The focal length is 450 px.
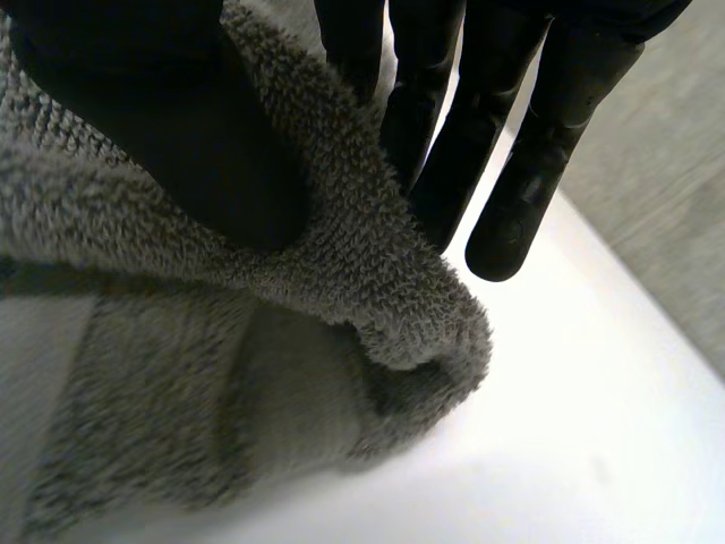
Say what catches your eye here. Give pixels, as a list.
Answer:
- towel [169,374]

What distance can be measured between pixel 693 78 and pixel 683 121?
0.048m

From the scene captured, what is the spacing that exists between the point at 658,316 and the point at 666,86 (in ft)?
0.902

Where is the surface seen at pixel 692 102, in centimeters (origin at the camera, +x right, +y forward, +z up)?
(38.1, 50.4, 18.9)

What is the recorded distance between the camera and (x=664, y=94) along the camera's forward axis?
0.525 metres

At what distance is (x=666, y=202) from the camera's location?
52.1cm

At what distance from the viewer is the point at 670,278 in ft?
1.689

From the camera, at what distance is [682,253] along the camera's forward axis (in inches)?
19.98

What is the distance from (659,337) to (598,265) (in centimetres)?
9.3

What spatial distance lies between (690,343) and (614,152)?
248 millimetres

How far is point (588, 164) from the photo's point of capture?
0.591 m

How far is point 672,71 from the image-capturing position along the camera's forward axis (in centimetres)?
52.0

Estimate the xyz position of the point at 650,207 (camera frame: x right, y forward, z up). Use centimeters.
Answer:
(35.2, 53.3, 7.3)

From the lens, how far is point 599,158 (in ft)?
1.901

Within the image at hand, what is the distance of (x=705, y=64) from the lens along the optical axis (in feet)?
1.631
